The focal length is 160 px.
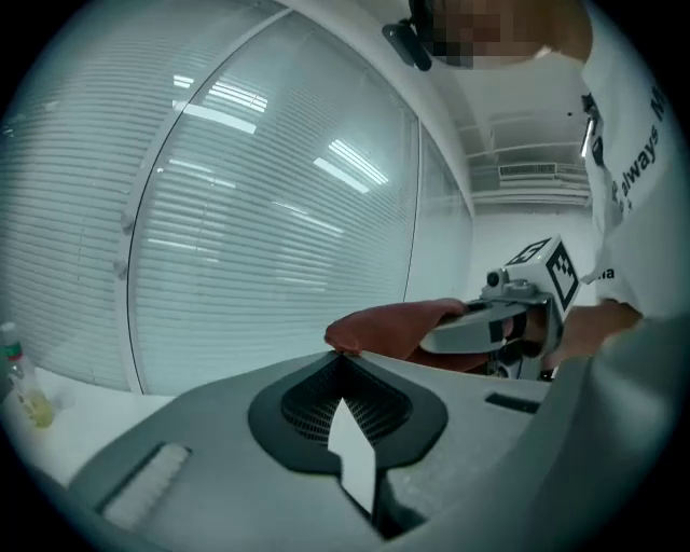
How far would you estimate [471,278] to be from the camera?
7.265 feet

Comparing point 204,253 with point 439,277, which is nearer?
point 204,253

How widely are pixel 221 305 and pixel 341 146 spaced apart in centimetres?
67.5

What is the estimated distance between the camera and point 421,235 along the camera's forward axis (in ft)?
3.124

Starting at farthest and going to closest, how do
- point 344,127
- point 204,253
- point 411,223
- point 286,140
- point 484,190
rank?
point 484,190 > point 411,223 > point 344,127 > point 286,140 > point 204,253

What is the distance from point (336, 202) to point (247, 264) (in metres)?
0.364

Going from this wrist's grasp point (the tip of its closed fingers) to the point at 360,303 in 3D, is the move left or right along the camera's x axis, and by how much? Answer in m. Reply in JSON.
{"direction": "right", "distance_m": 0.055}

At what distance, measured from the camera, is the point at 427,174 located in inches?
38.30

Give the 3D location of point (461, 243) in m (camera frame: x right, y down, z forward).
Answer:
(1.434, -0.380, 1.745)

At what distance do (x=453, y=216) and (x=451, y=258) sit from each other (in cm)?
43.5

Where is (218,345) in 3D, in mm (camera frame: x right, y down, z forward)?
(-346, 196, 355)

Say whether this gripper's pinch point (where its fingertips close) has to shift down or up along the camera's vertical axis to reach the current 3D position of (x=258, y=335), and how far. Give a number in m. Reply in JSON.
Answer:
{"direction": "down", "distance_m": 0.130}

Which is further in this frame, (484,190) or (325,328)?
(484,190)

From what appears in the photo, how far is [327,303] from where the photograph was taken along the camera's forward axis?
57.5 cm

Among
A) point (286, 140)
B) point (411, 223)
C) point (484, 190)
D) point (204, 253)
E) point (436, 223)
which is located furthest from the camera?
point (484, 190)

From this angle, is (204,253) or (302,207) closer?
(204,253)

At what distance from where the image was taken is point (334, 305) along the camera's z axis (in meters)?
0.597

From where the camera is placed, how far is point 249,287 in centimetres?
40.7

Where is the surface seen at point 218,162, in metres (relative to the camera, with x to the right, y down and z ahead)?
(-0.325, -0.285, 0.303)

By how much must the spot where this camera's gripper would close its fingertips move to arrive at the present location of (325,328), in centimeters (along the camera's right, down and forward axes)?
(-8.4, 14.8, 47.1)

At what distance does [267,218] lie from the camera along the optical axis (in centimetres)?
41.8

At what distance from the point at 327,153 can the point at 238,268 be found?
1.591 feet

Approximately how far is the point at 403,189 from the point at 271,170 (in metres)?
0.684

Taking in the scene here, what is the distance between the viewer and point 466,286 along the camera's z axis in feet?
6.908

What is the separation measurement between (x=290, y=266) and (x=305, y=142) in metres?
0.418

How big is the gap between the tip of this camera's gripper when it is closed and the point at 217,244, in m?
0.421

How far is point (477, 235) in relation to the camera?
7.712 feet
